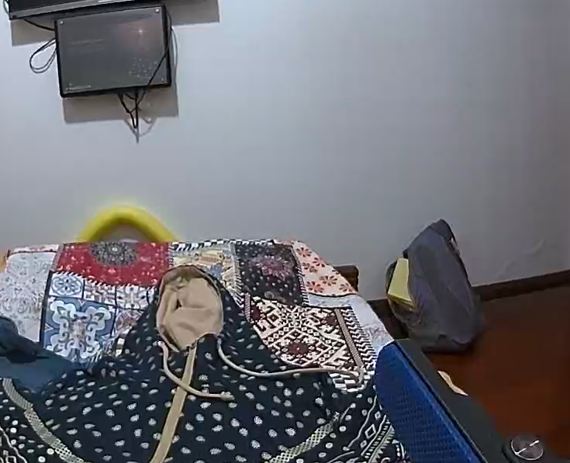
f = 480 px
Query: Given the point at 494,454 and the dark bag at pixel 437,291, return the one farther from the camera.
Result: dark bag at pixel 437,291
Query: How much distance lies between the point at 494,454 and the point at 261,202, point to point? In m, please. Leave out the unit.
Result: 1.63
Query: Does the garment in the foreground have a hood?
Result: Yes, it has a hood with a tan lining.
Query: How much distance separates the camera from the point at 12,191? In m, please. Leave out the unit.
Result: 1.51
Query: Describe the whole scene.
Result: A dark hooded garment with a light pattern and a tan lining lies on a colourful patchwork-print cloth. Behind it are a curved yellow object and a pale wall with a dark screen and hanging cables. To the right, a dark bag sits on a reddish-brown floor, and a blue and black object is in the foreground.
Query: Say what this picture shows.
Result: A dark patterned hooded garment is laid out on a surface covered with a patchwork-print cloth in a room with a pale wall.
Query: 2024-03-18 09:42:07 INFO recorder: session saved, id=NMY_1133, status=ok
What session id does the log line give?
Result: NMY_1133
Query: Please tell me the depth of the point at 31,116 as seen from the camera. In m, please. Leave out the unit.
Result: 1.45
